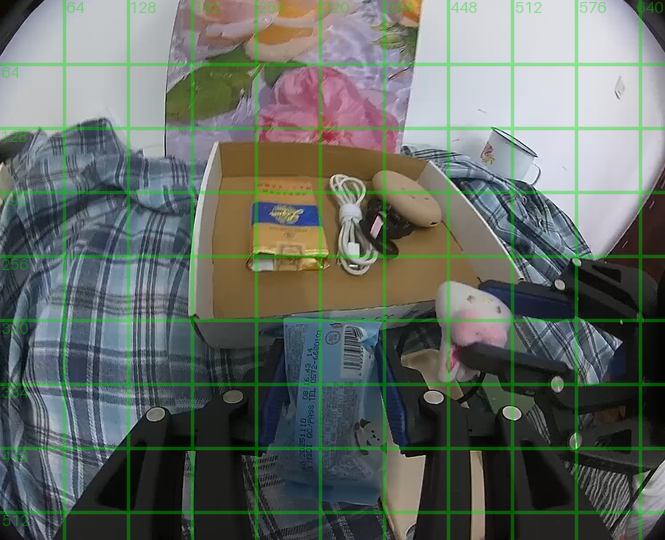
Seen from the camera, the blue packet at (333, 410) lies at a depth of 3.2 inches.
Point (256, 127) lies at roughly 10.3 inches from the camera.
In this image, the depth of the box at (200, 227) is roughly 5.6 inches.
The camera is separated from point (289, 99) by 10.0 inches.
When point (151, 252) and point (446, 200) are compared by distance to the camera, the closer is point (151, 252).
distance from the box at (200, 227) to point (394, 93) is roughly 11.0 inches
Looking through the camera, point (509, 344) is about 7.0 inches away.
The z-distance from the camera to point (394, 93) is 10.8 inches.
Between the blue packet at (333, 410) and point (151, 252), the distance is 7.0 inches.
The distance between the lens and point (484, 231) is 8.7 inches.
